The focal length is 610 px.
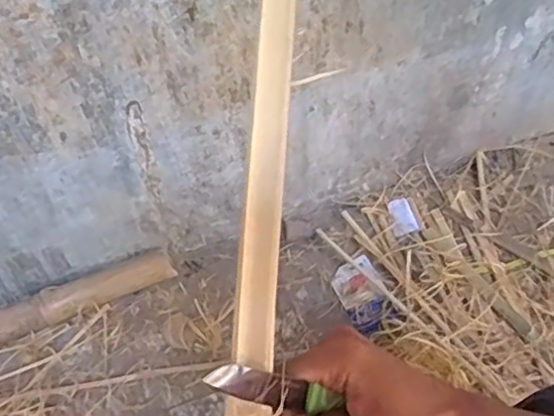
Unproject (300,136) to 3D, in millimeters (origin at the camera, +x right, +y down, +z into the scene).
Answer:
(44, -133, 1133)

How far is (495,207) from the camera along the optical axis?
1.275 metres

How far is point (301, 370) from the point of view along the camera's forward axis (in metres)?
0.363

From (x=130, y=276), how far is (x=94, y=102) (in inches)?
15.75

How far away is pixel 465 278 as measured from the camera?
113.9cm

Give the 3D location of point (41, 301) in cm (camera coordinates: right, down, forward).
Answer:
(-43.5, 17.3, 114.3)

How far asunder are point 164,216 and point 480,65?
2.210 feet

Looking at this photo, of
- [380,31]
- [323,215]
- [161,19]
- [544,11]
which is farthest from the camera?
[323,215]

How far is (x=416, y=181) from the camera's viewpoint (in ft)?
4.391

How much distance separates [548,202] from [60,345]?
1.027 meters

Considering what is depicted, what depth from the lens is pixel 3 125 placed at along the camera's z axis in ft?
2.977

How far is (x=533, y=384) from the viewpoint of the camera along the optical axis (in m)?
1.010

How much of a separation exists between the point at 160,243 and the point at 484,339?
2.097 feet

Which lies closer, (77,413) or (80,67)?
(80,67)

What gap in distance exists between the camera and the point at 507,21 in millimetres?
1106

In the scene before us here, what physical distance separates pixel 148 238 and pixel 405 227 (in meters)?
0.520

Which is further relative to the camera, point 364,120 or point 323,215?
point 323,215

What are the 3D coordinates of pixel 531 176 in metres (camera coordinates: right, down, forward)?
(0.559, -0.070, 1.316)

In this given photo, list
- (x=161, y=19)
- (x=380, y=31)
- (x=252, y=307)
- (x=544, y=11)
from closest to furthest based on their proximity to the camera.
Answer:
1. (x=252, y=307)
2. (x=161, y=19)
3. (x=380, y=31)
4. (x=544, y=11)

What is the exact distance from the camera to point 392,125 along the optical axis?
1204 millimetres

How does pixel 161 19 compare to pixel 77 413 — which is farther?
pixel 77 413

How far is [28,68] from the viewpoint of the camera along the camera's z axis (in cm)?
85.5

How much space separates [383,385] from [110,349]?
2.869 ft
